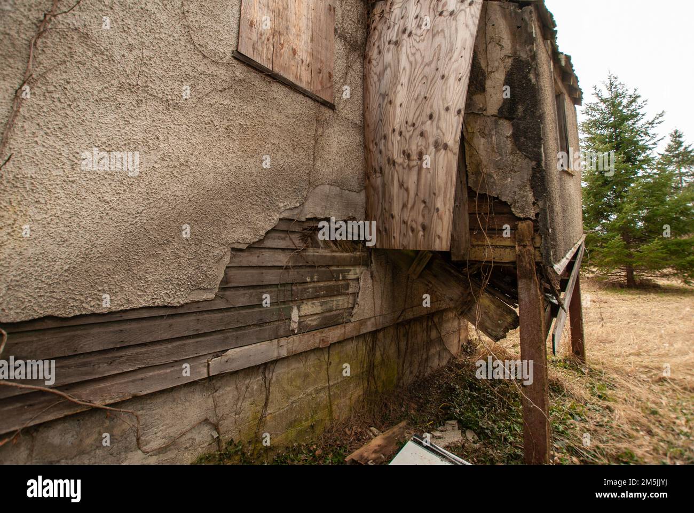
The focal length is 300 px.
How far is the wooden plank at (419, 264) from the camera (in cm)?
363.7
